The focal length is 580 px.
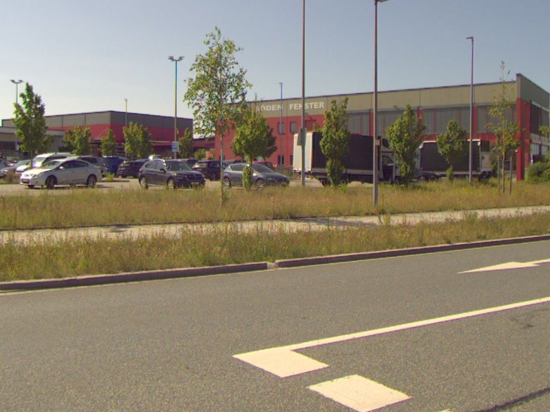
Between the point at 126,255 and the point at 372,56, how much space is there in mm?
14241

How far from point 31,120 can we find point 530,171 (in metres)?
50.2

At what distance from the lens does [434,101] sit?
79.1 m

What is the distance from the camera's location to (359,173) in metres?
38.1

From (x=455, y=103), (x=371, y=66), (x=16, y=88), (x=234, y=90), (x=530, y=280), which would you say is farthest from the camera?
(x=455, y=103)

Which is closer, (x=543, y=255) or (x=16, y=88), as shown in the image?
(x=543, y=255)

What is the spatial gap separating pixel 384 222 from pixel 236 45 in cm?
703

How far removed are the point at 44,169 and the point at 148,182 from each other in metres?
7.63

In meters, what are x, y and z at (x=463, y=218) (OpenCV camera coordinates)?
(4.80, 0.28, 16.01)

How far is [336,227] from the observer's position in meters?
14.1

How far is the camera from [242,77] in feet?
60.3

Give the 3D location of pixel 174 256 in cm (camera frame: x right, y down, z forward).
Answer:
(-157, 76, 902)

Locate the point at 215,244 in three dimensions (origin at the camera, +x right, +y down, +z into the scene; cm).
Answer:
(-99, 61, 964)

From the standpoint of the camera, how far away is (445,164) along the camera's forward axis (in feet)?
140

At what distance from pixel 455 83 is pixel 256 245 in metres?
72.8

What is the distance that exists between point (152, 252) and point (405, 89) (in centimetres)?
7536

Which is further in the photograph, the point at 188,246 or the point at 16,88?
the point at 16,88

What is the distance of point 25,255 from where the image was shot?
27.3 feet

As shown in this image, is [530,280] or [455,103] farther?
[455,103]

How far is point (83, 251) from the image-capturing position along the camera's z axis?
8.50m

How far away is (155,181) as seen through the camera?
22.4 metres

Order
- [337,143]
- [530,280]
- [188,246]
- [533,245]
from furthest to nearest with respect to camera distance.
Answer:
[337,143] > [533,245] > [188,246] > [530,280]

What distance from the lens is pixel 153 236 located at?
10850 millimetres
